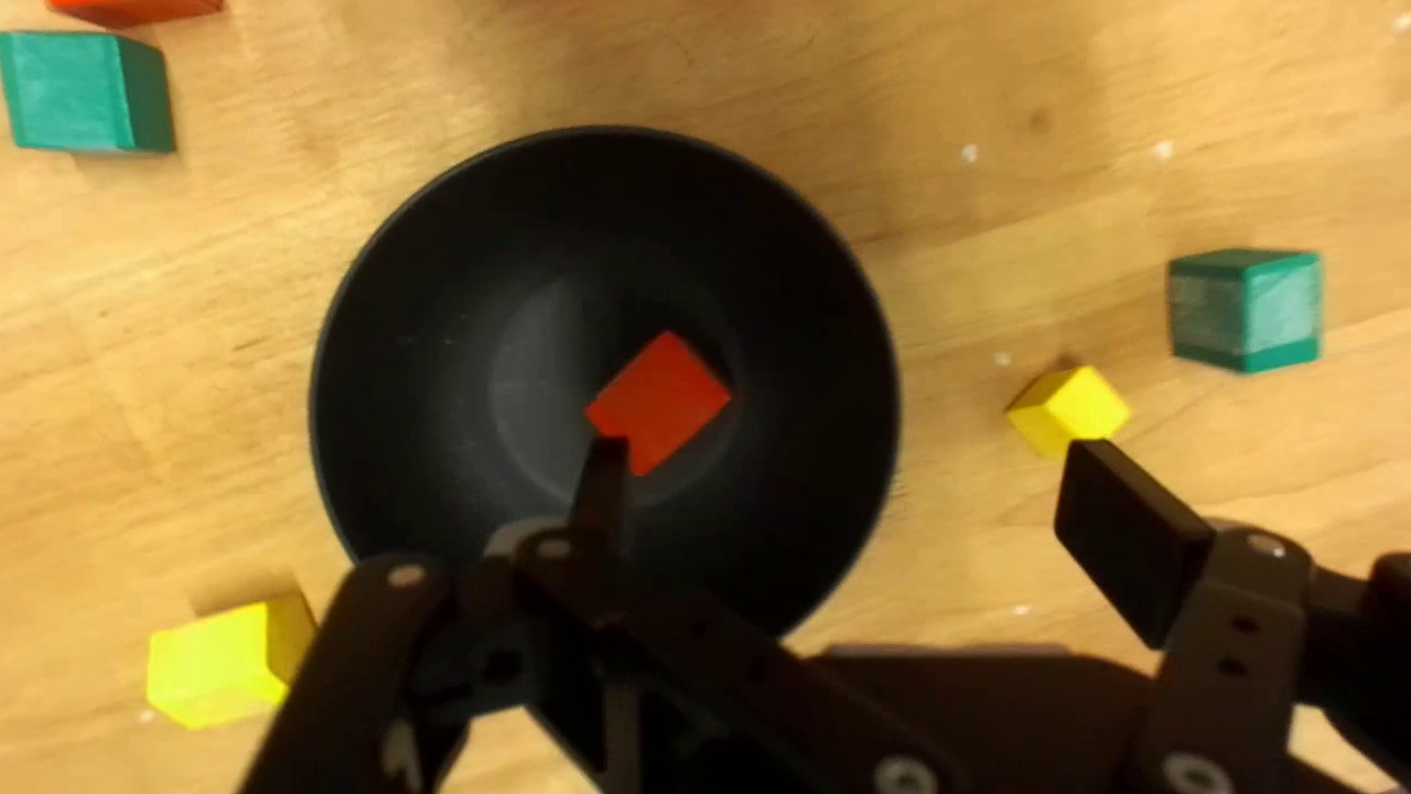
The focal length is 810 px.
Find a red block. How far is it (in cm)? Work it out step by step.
Location: (664, 395)
Edge pixels: (625, 368), (687, 439)
Span in pixels = sqrt((687 - 625)**2 + (439 - 368)**2) = 94 px
Physical span ~ 3.1 cm
Distance = focal length * physical span / span in pixels = 810 * 3.1 / 94 = 26.7 cm
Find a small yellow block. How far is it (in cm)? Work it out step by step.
Location: (1070, 409)
Edge pixels: (1033, 445), (1105, 380)
Span in pixels = sqrt((1105 - 1033)**2 + (445 - 380)**2) = 97 px
Physical span ~ 3.5 cm
Distance = focal length * physical span / span in pixels = 810 * 3.5 / 97 = 29.2 cm
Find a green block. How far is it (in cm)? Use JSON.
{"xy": [1241, 290], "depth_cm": 26.8}
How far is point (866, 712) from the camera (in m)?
0.075
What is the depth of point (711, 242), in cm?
26.5
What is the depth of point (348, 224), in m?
0.277
